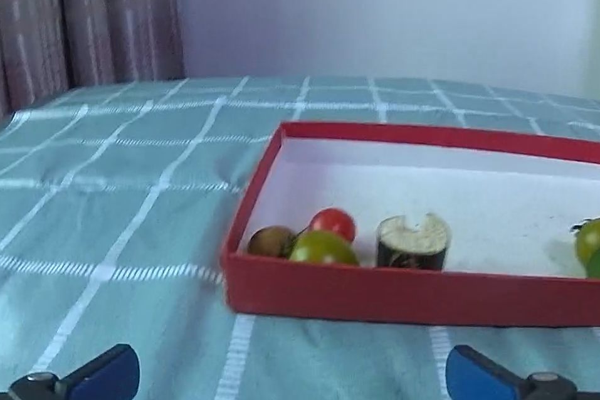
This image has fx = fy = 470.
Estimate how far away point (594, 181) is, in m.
0.34
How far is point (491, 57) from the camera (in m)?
1.02
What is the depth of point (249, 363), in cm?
19.2
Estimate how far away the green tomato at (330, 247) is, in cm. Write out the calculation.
Real size ≈ 2.7 cm
Edges: (292, 246), (351, 248)
Size in the image = √((351 − 292)² + (248 − 246)²) = 59 px
Depth = focal length × real size / size in the image = 470 × 2.7 / 59 = 21.5 cm
